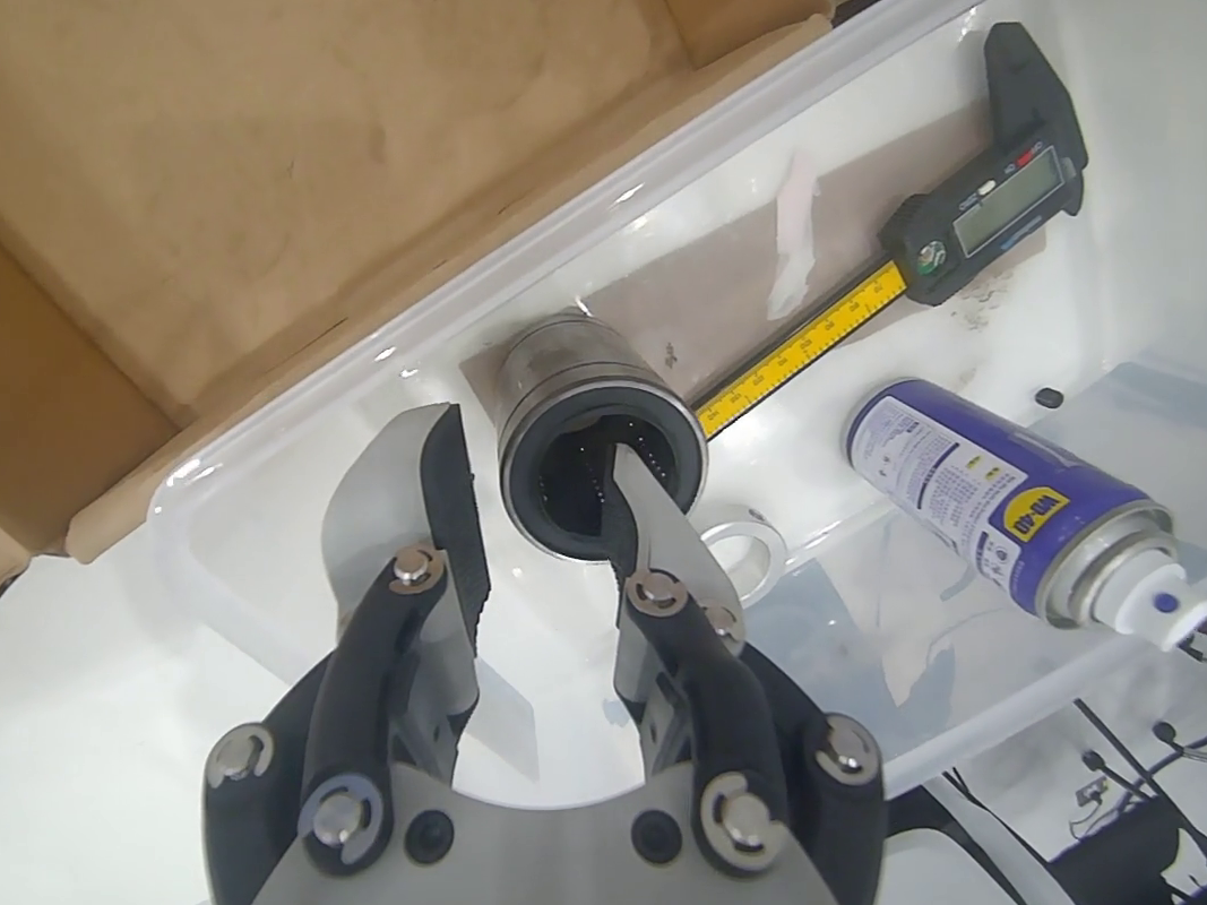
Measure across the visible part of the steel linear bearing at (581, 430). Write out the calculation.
True size ≈ 4.5 cm
Endpoints: (499, 480), (663, 382)
Size in pixels = √((663 − 499)² + (480 − 382)²) = 191 px
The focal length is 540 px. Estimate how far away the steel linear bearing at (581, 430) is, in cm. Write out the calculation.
Distance = focal length × true size ÷ size in pixels = 540 × 4.5 ÷ 191 = 12.7 cm
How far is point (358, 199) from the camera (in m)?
0.162
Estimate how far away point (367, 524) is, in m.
0.105
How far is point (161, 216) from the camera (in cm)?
15.8
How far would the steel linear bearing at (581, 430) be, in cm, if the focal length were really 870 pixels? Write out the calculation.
Distance = focal length × true size ÷ size in pixels = 870 × 4.5 ÷ 191 = 20.5 cm
